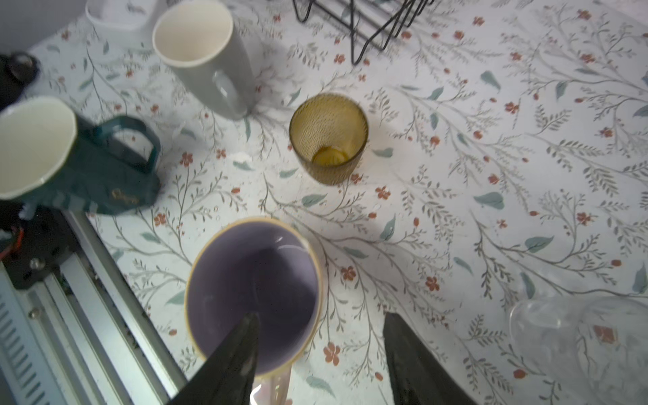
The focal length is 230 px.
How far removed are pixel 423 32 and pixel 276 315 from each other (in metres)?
0.410

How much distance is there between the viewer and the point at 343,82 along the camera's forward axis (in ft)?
1.052

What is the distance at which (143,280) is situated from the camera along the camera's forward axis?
0.260 metres

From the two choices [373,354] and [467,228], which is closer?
[373,354]

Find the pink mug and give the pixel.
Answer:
(252, 280)

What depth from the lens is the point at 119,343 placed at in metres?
0.243

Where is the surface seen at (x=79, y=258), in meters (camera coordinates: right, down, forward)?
(-0.292, 0.068, 0.274)

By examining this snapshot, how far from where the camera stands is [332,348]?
0.753ft

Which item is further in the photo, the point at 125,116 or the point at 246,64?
the point at 246,64

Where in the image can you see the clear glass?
[579,340]

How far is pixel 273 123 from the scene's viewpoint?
1.015ft

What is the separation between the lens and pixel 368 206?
0.269 meters

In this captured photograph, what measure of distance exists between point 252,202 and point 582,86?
0.449 meters

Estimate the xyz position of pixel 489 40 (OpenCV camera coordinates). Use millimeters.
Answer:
(242, -212, 325)

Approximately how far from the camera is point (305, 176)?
0.284 metres

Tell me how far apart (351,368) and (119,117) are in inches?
12.15

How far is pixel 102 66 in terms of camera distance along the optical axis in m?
0.358

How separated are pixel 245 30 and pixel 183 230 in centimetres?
30.2

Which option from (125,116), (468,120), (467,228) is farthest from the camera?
(468,120)
